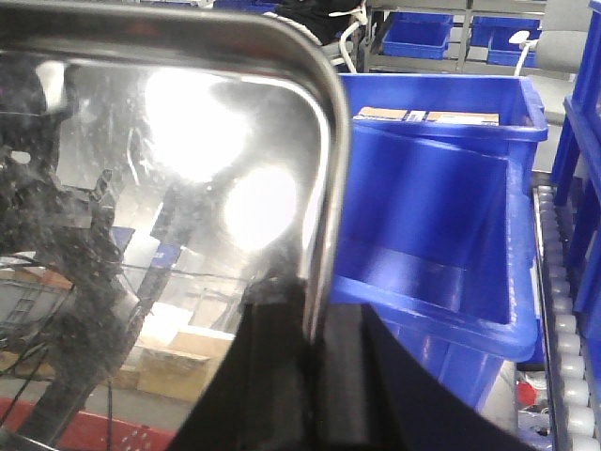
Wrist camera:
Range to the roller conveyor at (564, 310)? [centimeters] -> Somewhere near 55.3 cm.
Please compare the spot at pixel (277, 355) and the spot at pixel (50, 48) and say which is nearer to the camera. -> It's the spot at pixel (277, 355).
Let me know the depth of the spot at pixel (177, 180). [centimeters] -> 19.3 cm.
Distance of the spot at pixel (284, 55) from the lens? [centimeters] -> Estimated at 16.6 cm.
